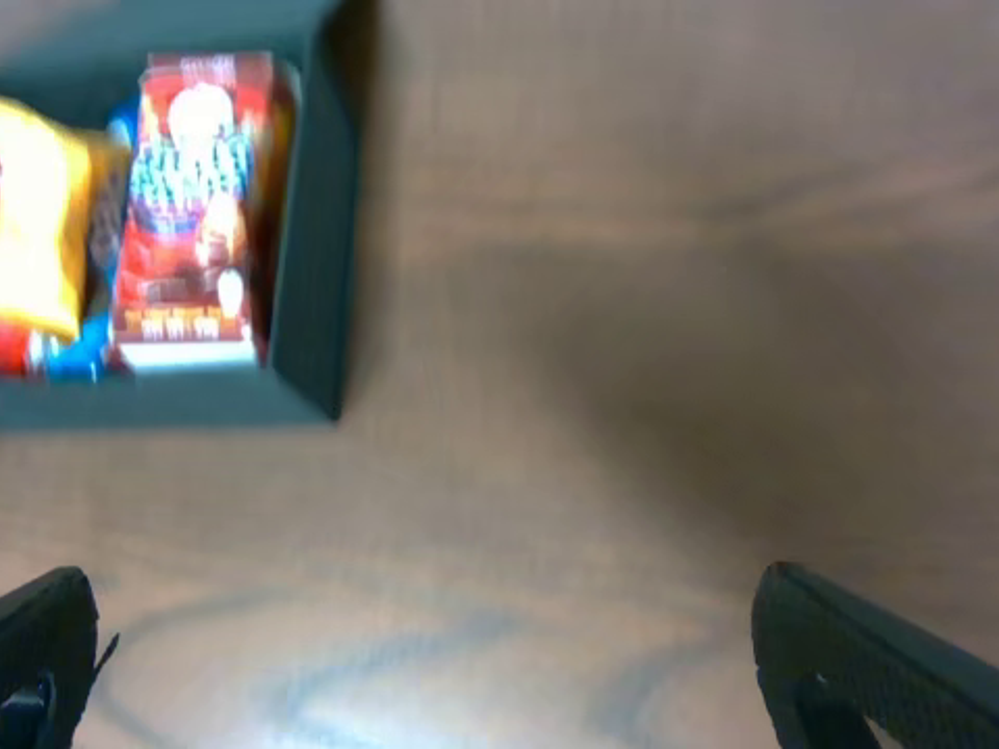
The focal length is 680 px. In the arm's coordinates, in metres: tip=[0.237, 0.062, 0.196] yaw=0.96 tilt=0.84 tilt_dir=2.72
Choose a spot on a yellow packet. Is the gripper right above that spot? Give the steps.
Yellow packet: pixel (11, 271)
Spot straight below the gripper: (520, 640)
Offset right in the image ≈ -0.199 m
Offset up in the image ≈ 0.145 m
Image right, in the arm's axes = (cos(yaw), sin(yaw)) = (cos(0.96), sin(0.96)) = (0.574, 0.819)
Image up, in the arm's axes = (-sin(yaw), cos(yaw)) = (-0.819, 0.574)
Move = offset right * image right + offset up * image up = -0.199 * (0.574, 0.819) + 0.145 * (-0.819, 0.574) = (-0.233, -0.080) m
New position = tip + move = (0.237, 0.062) + (-0.233, -0.080) = (0.004, -0.018) m
Distance to move = sqrt((-0.233)^2 + (-0.080)^2) = 0.246 m
Lined up (within 0.02 m)? 0.246 >= 0.02, so no
